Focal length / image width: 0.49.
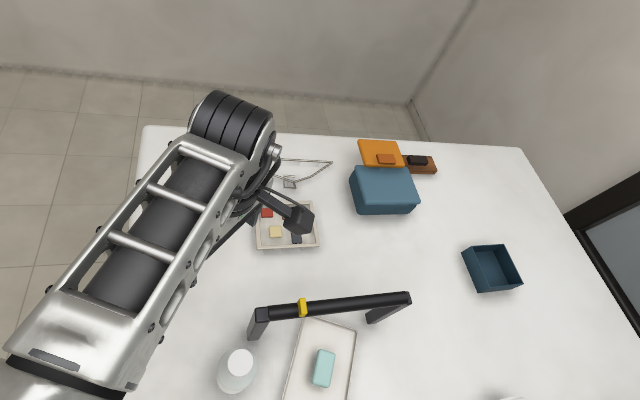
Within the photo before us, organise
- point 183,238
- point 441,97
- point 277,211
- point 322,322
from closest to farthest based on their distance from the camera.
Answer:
point 183,238 < point 277,211 < point 322,322 < point 441,97

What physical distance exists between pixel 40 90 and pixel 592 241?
284.4 cm

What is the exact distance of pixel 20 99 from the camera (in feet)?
5.762

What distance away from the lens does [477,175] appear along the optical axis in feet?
3.436

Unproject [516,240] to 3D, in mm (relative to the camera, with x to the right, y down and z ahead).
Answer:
(572, 118, 938)

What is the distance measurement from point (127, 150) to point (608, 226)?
2267 millimetres

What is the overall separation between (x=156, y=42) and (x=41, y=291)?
1.414 meters

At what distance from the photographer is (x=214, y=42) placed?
75.91 inches

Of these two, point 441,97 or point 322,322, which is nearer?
point 322,322

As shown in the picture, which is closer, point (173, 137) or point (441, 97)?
point (173, 137)

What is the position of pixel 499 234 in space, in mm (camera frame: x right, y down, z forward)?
(519, 100, 932)

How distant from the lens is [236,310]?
2.076 ft

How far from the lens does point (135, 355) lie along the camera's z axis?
0.165 metres

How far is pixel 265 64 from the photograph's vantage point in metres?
2.113

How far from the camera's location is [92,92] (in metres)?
1.907

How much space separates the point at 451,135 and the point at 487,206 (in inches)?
52.53

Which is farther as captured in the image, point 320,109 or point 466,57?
point 320,109

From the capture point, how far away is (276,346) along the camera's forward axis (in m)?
0.617

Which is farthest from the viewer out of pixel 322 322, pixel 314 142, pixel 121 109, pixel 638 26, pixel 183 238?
pixel 121 109

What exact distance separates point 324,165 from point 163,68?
1663 millimetres

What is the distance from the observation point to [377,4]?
190.0cm

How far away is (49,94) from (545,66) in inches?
103.72

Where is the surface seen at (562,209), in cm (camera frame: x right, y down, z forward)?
(111.9, 4.4, 148.6)
